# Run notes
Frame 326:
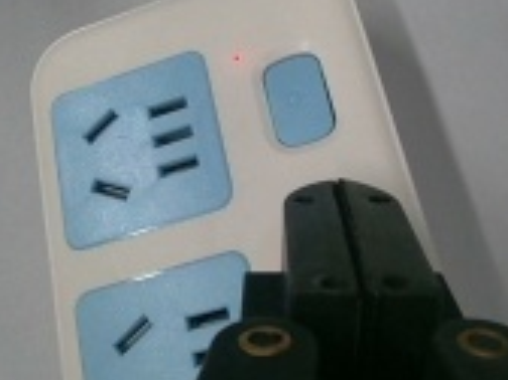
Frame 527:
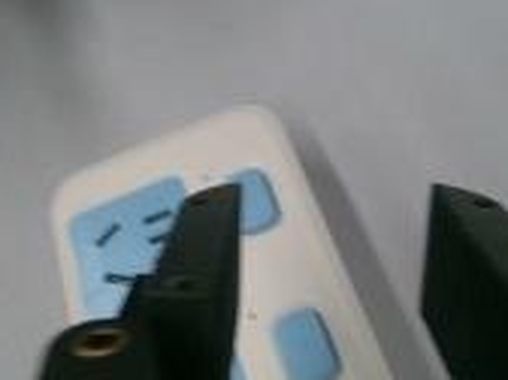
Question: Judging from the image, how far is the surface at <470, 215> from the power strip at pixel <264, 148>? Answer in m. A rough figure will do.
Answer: 0.10

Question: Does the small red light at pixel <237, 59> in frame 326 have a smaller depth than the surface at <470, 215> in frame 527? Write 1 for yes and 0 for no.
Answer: 0

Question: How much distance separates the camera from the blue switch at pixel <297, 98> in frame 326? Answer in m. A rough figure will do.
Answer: 0.12

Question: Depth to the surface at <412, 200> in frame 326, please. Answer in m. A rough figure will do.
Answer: 0.10

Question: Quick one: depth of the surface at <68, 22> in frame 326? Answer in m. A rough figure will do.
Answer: 0.18

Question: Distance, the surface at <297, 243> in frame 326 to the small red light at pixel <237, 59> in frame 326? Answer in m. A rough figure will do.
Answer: 0.06

